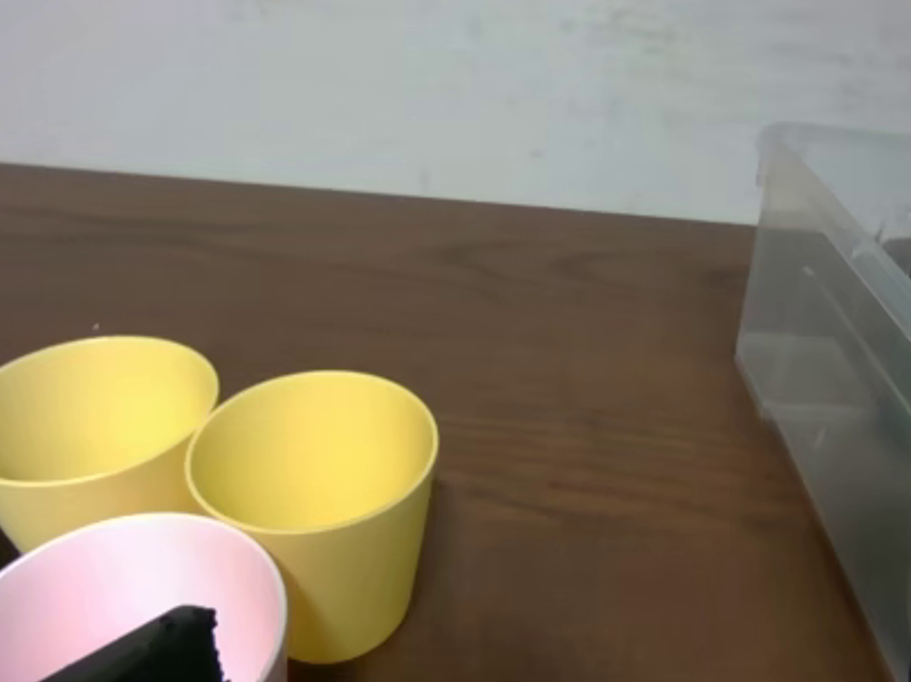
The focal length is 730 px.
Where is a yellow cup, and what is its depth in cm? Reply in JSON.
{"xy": [315, 447], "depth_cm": 27.3}
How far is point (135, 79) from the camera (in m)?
0.542
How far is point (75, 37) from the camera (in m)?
0.524
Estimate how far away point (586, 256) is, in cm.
54.4
